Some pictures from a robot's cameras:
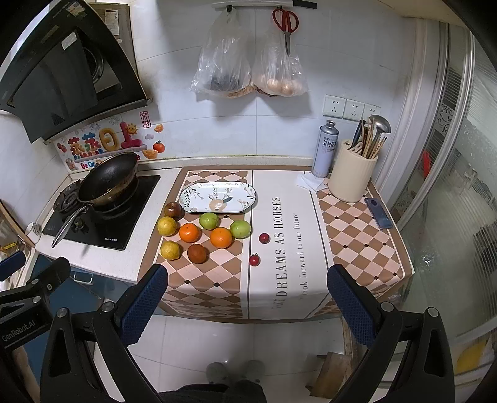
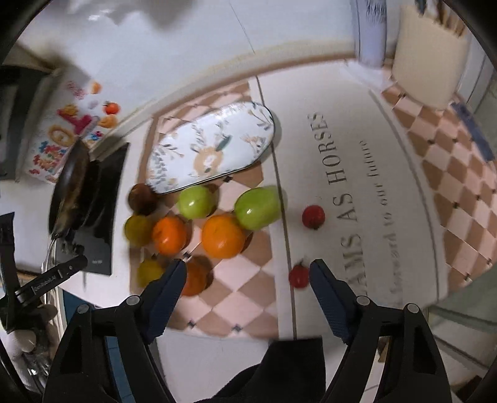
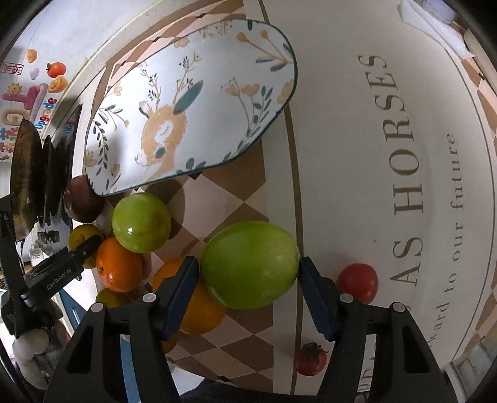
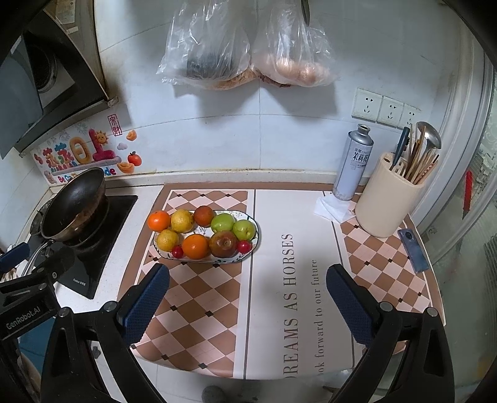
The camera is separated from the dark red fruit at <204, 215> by 18.2 inches.
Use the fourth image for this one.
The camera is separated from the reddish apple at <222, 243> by 15.7 inches.
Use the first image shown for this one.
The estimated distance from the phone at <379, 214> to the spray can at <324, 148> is 13.0 inches.
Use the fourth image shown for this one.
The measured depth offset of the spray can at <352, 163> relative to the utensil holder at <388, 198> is 3.5 inches.
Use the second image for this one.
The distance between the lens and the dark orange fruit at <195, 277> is 9.7 inches.
